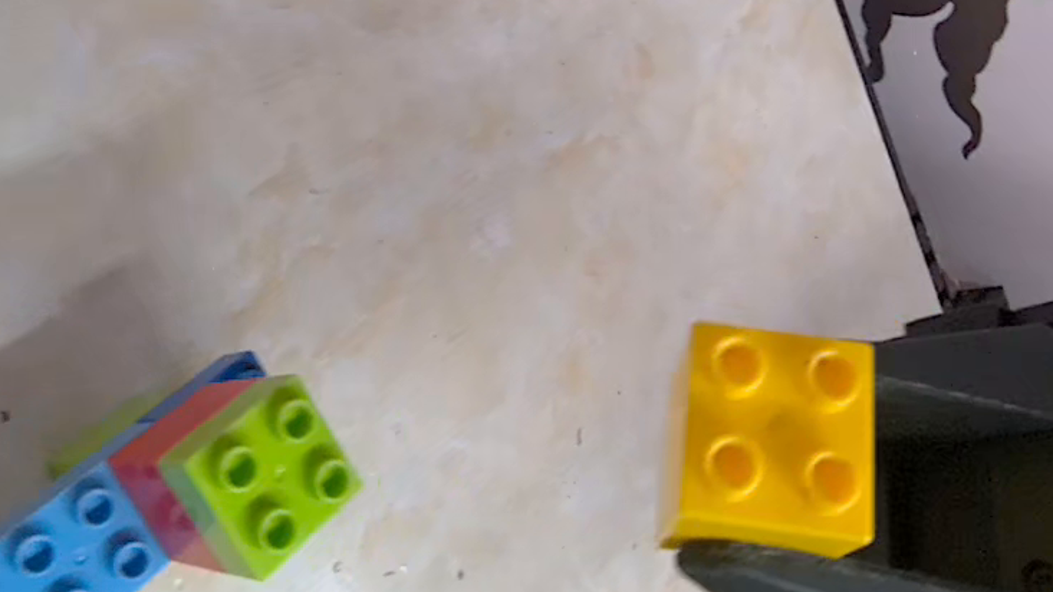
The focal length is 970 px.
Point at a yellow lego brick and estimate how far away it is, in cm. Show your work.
Pixel: (777, 397)
Opposite edges: (674, 433), (872, 448)
Span in the image = sqrt((872 - 674)^2 + (448 - 433)^2) = 199 px
Actual span: about 3.3 cm
Distance = focal length * actual span / span in the image = 970 * 3.3 / 199 = 16.1 cm
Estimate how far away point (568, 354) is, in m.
0.440
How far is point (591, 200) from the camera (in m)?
0.464
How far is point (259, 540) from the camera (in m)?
0.213
